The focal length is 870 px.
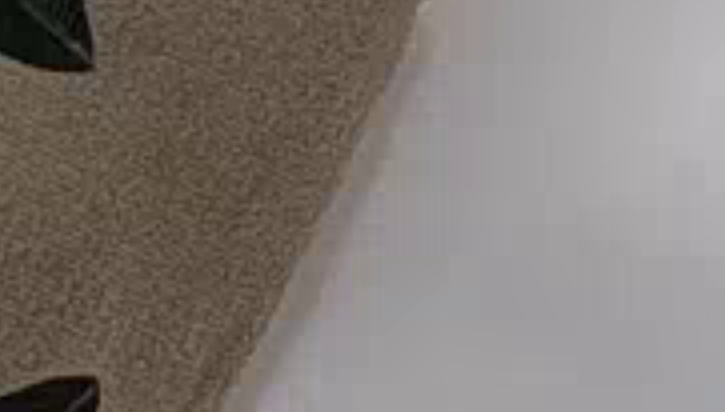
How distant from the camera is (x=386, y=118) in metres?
0.277

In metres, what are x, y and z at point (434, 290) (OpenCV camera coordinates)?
(0.023, 0.027, 0.278)

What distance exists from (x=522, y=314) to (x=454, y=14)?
102mm

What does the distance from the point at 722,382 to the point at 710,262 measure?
0.045 m

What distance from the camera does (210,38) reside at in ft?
0.830

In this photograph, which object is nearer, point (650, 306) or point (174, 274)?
point (174, 274)

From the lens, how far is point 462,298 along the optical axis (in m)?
0.281

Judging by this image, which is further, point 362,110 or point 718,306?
point 718,306

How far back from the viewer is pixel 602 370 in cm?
29.7

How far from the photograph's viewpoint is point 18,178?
0.770ft

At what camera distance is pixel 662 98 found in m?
0.313

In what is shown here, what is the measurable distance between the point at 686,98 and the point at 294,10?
0.152m

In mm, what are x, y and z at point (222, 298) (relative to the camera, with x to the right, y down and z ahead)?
(-39, 26, 249)

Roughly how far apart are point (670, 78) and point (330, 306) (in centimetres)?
15.4

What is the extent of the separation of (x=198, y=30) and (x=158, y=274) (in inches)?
2.77

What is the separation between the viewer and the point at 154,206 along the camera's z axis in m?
0.246

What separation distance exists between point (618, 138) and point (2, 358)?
21.0 cm

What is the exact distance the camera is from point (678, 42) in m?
0.317

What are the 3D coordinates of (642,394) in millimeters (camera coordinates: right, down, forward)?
(100, 67, 302)

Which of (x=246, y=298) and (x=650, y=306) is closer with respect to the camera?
(x=246, y=298)

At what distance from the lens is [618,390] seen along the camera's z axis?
0.981 ft
